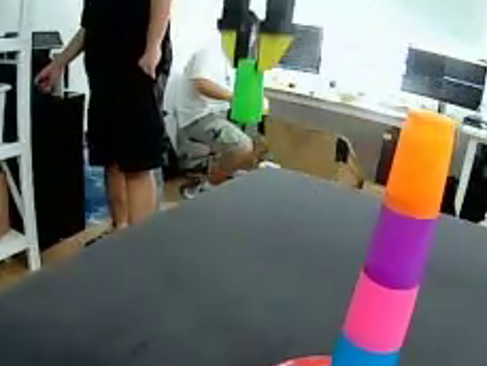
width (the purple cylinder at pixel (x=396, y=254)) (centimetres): 3.2
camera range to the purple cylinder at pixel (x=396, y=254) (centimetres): 23.6
